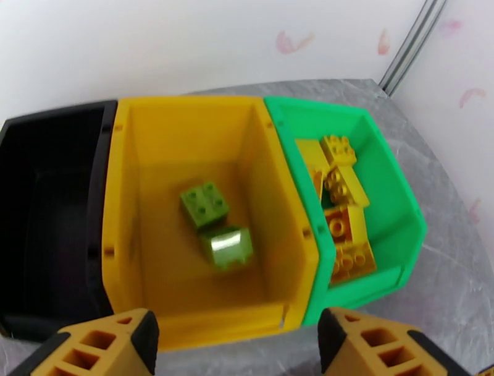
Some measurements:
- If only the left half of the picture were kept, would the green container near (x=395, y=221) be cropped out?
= yes
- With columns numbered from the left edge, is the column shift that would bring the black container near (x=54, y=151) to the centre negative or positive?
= positive
